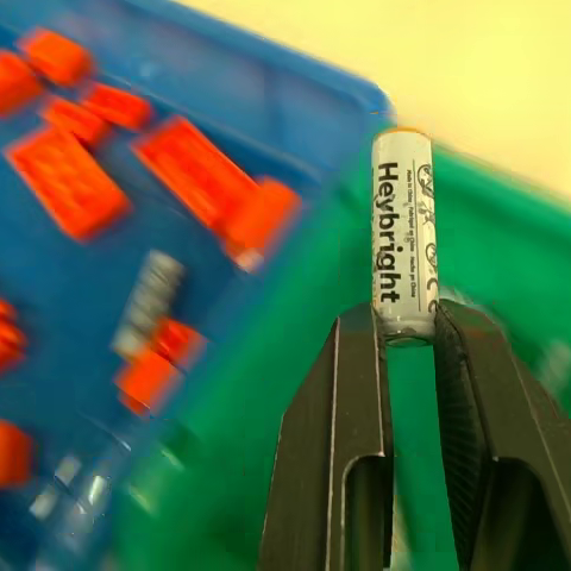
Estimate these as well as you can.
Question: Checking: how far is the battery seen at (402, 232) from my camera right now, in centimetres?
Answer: About 9.8 centimetres.

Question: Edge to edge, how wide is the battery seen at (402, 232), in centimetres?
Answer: About 1.3 centimetres.

